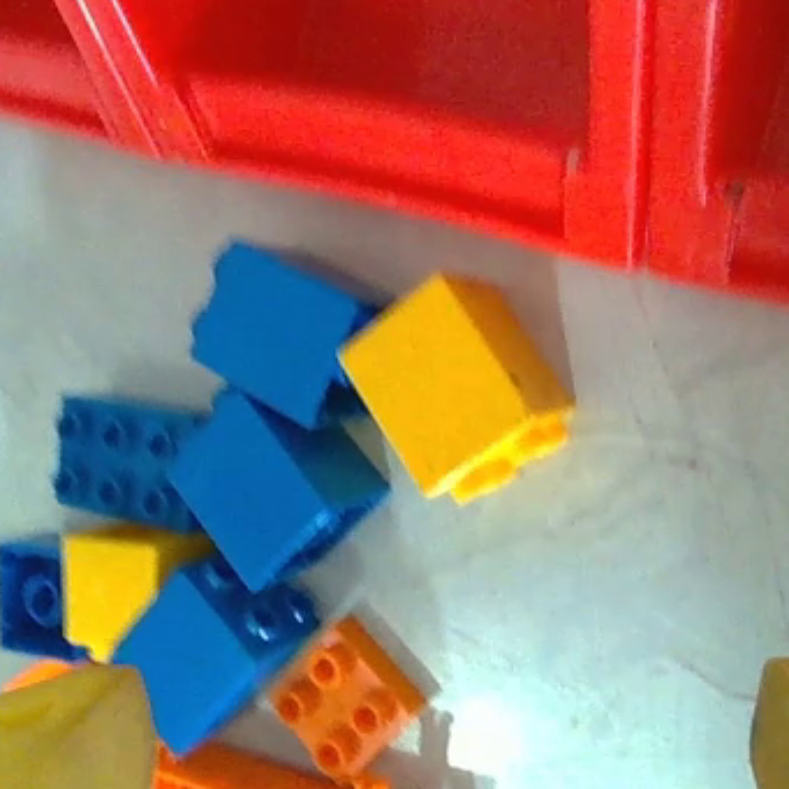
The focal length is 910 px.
Looking at the gripper, is the blue brick at pixel (274,489) off to its left or its right? left
Measured only along the gripper's pointing direction, how far away from the fingertips is the blue lego at pixel (274,322)? 5.1 inches
Before grasping the blue lego at pixel (274,322), does the gripper need to go left? Write 1 for yes and 0 for no. 1
By how much should the gripper move forward to bring its tips level with the blue brick at pixel (274,489)? 4.4 inches
